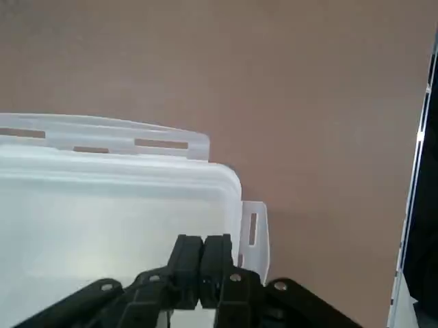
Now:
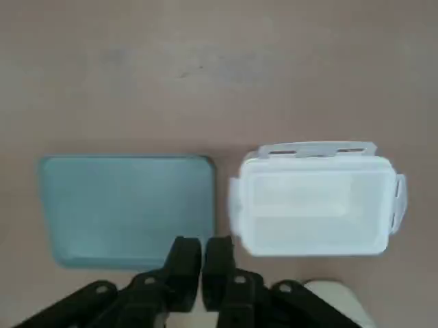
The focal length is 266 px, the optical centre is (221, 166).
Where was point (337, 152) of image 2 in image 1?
[137, 144]
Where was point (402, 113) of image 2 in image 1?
[283, 123]
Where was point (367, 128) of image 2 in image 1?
[233, 138]
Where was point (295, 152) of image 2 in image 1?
[45, 135]
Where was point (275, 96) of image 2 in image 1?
[90, 68]
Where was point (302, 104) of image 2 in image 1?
[133, 89]
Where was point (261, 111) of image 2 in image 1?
[63, 90]
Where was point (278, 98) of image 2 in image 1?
[94, 73]
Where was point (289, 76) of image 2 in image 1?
[116, 42]
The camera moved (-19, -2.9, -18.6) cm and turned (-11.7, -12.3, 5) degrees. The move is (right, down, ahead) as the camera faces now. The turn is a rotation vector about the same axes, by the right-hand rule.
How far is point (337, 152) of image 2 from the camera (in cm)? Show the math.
Match in image 1: (137, 144)
Lens distortion: small
Corrected for the turn = (137, 144) rotated by (11.7, 12.3, -5) degrees = (191, 95)
Shift in x = 191 − 337 = -146 px
Pixels from centre = 191 − 221 = -30 px
Depth = (focal length × move right − pixels from centre × move ahead) ÷ shift = (266 × (-19) − (-30) × (-18.6)) ÷ (-146) = (-5054 − 558) ÷ (-146) = -5612 ÷ (-146) = 38.4 cm
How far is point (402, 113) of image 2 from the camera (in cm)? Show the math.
Match in image 1: (283, 123)
Lens distortion: small
Corrected for the turn = (283, 123) rotated by (11.7, 12.3, -5) degrees = (346, 49)
Shift in y = 49 − 113 = -64 px
Pixels from centre = 49 − 166 = -117 px
Depth = (focal length × move down − pixels from centre × move ahead) ÷ shift = (266 × (-2.9) − (-117) × (-18.6)) ÷ (-64) = (-771.4 − 2176.2) ÷ (-64) = -2947.6 ÷ (-64) = 46.1 cm
